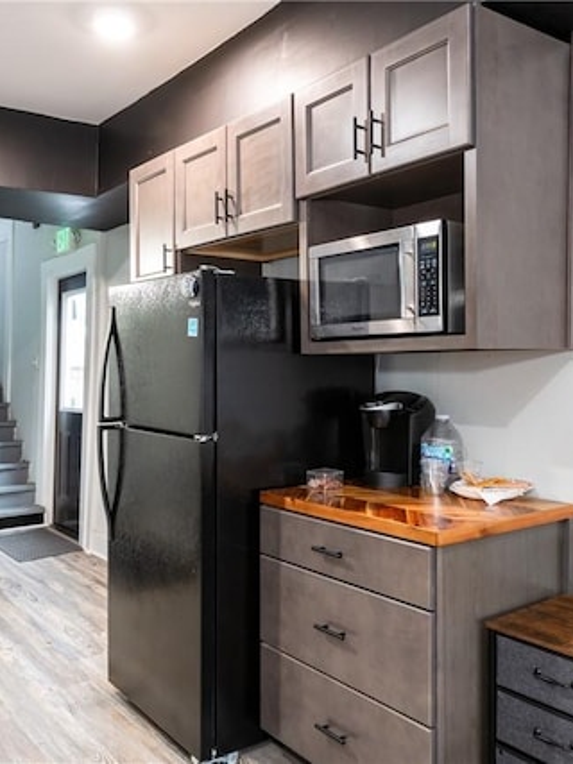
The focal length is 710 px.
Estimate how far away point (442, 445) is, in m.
2.44
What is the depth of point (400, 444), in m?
2.39
